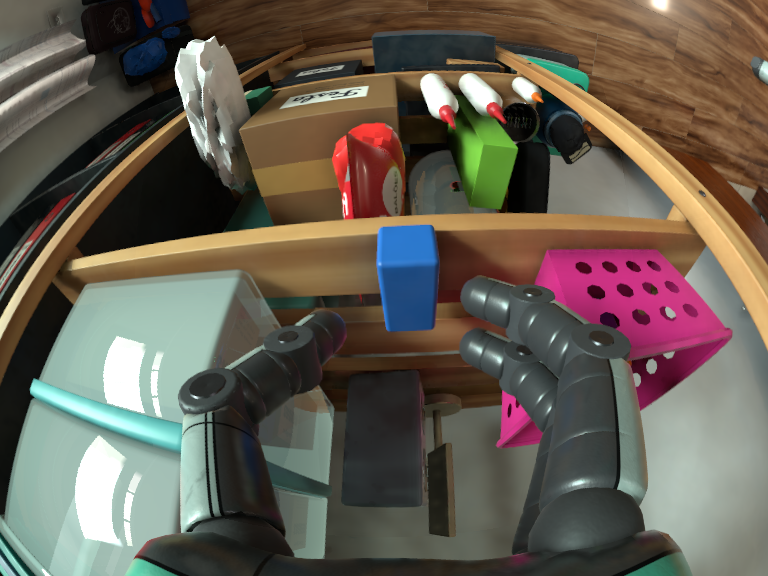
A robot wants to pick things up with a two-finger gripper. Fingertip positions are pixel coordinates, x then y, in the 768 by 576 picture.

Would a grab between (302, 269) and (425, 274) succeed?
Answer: No

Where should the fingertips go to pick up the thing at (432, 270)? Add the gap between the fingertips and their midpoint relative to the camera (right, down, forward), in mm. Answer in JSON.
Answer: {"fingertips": [[364, 272], [453, 268]], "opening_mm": 52, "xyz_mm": [14, -10, 182]}

